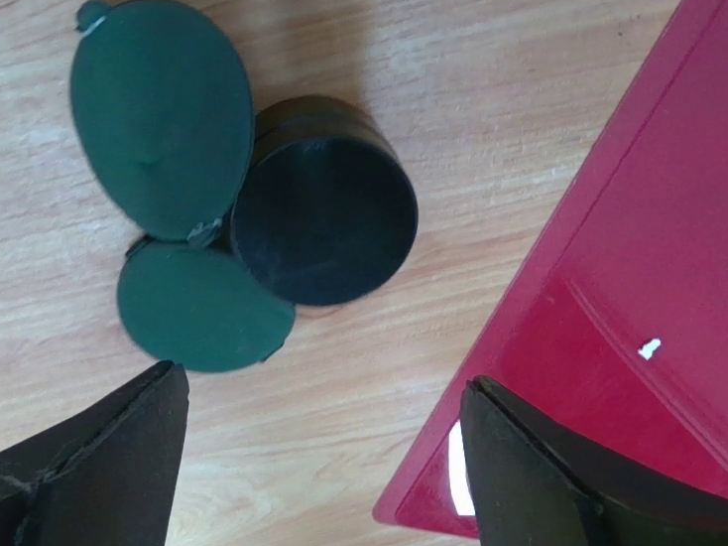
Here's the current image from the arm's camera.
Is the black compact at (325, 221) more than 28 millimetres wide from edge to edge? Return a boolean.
true

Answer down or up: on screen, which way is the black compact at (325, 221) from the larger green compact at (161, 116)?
down

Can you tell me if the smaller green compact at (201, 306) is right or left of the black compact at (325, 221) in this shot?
left

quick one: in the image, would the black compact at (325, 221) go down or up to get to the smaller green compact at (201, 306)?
down

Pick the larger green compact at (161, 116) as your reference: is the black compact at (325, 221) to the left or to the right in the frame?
right

